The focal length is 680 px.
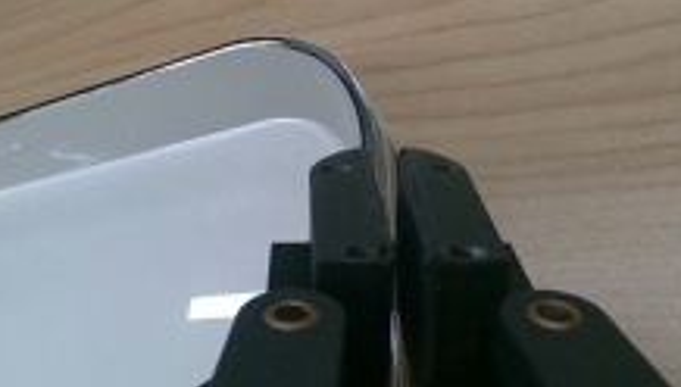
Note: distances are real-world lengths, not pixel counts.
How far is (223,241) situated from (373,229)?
0.227 ft

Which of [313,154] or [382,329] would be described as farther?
[313,154]

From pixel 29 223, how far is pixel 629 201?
0.143 metres

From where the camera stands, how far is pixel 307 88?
14.0cm

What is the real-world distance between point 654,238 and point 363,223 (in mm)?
64

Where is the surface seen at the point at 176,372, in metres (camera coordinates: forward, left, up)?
(0.134, 0.032, -0.035)

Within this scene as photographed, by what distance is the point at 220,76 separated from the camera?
15.0 cm

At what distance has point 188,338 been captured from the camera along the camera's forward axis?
0.137 metres

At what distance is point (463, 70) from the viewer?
0.150 m

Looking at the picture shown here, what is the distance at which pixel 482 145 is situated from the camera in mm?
141

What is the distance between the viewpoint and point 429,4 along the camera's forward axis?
6.38 inches

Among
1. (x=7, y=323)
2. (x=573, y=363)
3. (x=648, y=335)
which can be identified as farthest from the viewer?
(x=7, y=323)

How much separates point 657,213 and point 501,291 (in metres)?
0.061

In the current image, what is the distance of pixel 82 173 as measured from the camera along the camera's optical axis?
0.176m

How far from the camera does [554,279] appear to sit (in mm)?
123

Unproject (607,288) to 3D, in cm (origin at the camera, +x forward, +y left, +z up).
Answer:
(11.9, -4.6, -1.6)

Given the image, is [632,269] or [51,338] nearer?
[632,269]

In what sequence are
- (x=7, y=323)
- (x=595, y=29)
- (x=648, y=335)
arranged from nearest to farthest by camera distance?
(x=648, y=335), (x=595, y=29), (x=7, y=323)

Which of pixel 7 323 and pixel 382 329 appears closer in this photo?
pixel 382 329

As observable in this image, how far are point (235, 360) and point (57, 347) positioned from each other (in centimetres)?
10.9

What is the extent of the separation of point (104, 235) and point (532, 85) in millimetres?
105

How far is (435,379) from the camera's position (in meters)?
0.077

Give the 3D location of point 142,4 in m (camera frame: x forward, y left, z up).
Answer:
(0.209, 0.062, 0.059)
